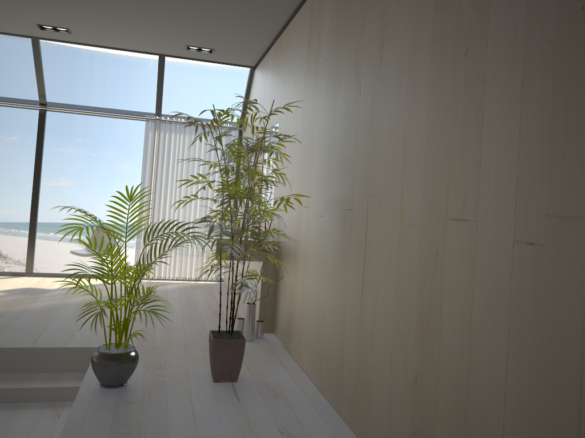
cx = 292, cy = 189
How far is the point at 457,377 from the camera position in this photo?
1688 mm

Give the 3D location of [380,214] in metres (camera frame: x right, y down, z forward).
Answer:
(0.41, 0.12, 2.37)

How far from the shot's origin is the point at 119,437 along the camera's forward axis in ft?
7.43

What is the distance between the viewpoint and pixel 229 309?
505 centimetres

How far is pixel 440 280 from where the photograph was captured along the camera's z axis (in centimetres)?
183

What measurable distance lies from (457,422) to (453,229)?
2.09ft

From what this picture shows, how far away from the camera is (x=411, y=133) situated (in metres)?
2.13

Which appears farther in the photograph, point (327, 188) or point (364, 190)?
point (327, 188)

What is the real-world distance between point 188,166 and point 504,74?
537cm

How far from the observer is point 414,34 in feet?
7.13

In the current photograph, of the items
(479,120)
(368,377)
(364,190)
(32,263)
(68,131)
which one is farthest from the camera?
(68,131)

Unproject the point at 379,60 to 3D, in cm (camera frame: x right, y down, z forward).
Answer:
(43, -64, 252)

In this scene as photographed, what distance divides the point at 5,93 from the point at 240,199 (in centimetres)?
1477

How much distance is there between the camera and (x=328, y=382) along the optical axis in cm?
288

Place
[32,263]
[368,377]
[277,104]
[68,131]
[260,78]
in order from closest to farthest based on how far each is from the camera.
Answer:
[368,377] → [277,104] → [260,78] → [32,263] → [68,131]

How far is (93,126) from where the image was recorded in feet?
52.4

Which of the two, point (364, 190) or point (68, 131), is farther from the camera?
point (68, 131)

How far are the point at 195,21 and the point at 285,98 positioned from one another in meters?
1.18

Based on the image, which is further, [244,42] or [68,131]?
[68,131]

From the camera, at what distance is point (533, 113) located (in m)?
1.43

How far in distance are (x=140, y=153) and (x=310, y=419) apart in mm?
14853

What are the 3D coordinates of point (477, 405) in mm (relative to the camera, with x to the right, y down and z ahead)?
(577, 675, 1573)

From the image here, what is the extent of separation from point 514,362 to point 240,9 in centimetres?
376
